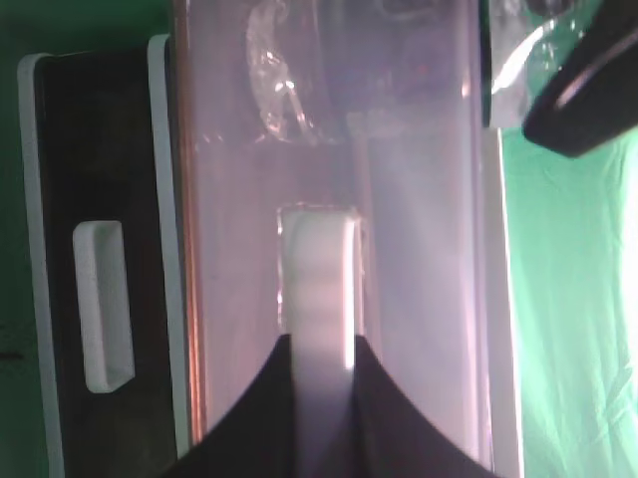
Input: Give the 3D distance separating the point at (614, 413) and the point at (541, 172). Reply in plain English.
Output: Going straight from the point at (614, 413) to the point at (541, 172) covers 243 millimeters.
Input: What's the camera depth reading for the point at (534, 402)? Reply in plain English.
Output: Relative to the camera, the point at (534, 402) sits at a depth of 483 millimeters.
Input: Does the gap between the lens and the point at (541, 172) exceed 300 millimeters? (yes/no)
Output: Yes
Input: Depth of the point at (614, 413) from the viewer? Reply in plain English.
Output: In this image, the depth of the point at (614, 413) is roughly 474 millimeters.
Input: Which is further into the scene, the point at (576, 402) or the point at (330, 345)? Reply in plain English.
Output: In this photo, of the point at (576, 402) and the point at (330, 345), the more distant one is the point at (576, 402).
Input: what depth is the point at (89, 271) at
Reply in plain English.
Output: The point at (89, 271) is at a depth of 292 millimeters.
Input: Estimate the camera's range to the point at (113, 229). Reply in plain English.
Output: Seen from the camera, the point at (113, 229) lies at a depth of 314 millimeters.
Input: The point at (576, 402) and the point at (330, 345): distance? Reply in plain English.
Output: The point at (330, 345) lies at a distance from the point at (576, 402) of about 478 millimeters.
